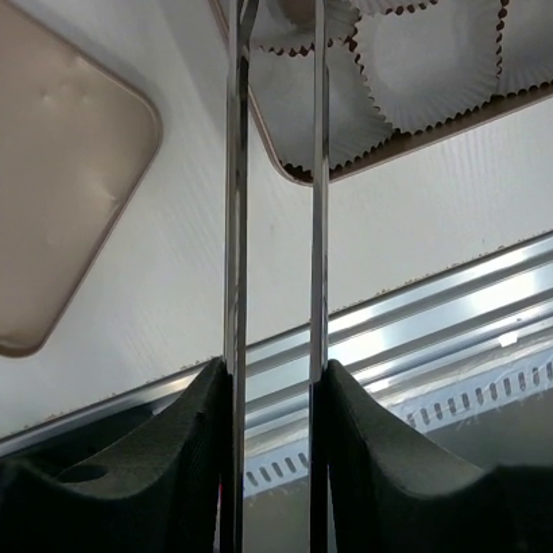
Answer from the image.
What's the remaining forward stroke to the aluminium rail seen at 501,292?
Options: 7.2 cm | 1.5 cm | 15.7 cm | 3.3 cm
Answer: 15.7 cm
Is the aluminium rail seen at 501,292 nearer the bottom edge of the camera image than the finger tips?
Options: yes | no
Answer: no
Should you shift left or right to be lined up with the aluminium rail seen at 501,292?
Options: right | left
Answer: right
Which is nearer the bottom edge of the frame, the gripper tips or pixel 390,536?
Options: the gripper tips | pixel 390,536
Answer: pixel 390,536
